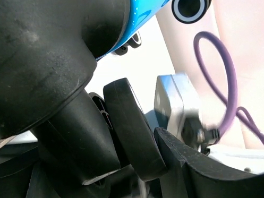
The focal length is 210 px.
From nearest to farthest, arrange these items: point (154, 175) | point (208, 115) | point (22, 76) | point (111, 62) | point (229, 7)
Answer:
1. point (22, 76)
2. point (154, 175)
3. point (111, 62)
4. point (229, 7)
5. point (208, 115)

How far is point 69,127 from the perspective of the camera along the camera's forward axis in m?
0.075

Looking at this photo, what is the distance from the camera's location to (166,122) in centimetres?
16.2

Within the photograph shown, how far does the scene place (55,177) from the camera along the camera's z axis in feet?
0.277

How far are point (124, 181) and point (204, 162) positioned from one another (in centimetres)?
9.8

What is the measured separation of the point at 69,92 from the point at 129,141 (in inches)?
1.61

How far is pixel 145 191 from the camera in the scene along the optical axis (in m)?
0.164

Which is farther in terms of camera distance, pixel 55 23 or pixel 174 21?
pixel 174 21

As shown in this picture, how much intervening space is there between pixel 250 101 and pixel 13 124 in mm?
696

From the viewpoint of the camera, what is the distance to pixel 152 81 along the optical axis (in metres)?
0.550

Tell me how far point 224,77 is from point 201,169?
0.632 metres

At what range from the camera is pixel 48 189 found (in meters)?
0.086

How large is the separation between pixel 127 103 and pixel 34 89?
4.8 cm

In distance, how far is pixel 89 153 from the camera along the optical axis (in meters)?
0.080

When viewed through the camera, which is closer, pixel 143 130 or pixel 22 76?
pixel 22 76

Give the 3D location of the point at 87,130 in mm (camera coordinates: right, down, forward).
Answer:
(-17, 12, 79)

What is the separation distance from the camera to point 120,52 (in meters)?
0.446

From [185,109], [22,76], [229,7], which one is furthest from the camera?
[229,7]

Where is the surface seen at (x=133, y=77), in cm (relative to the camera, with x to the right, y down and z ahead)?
(0.2, -4.9, 48.6)

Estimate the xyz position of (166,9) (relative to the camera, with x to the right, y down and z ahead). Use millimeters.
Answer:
(101, -268, 637)

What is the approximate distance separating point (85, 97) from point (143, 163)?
41mm

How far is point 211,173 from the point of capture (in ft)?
0.220

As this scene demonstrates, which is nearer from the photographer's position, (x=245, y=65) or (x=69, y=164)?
(x=69, y=164)
